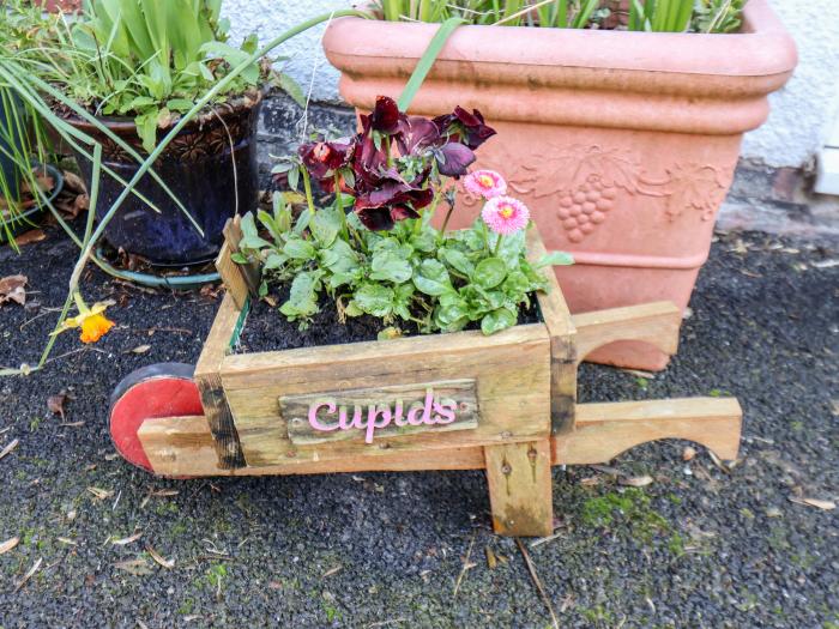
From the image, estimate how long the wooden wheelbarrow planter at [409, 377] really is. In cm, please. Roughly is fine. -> Around 56 centimeters
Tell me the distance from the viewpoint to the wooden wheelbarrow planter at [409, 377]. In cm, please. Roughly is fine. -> Around 99 centimeters
